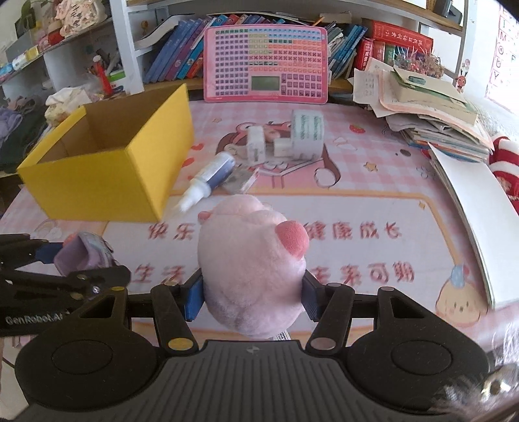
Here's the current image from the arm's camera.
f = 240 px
- which one is more distant the white bottle seen at column 213, row 175 or the yellow box
Answer in a sentence.
- Between the white bottle seen at column 213, row 175 and the yellow box, the one lying at greater depth is the white bottle.
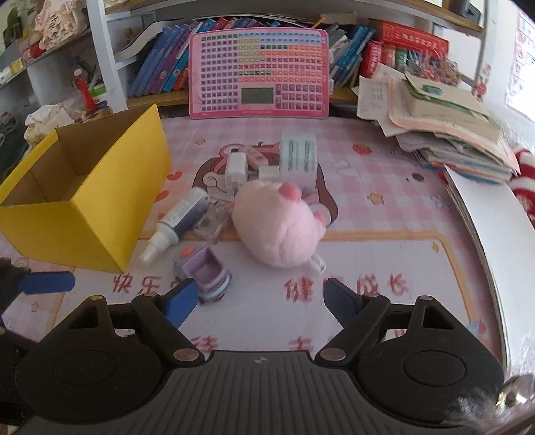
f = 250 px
- which one is more distant the white bottle seen at column 181, row 219 or the yellow box seen at column 77, row 203
Answer in a sentence.
- Between the white bottle seen at column 181, row 219 and the yellow box seen at column 77, row 203, the one lying at greater depth is the white bottle.
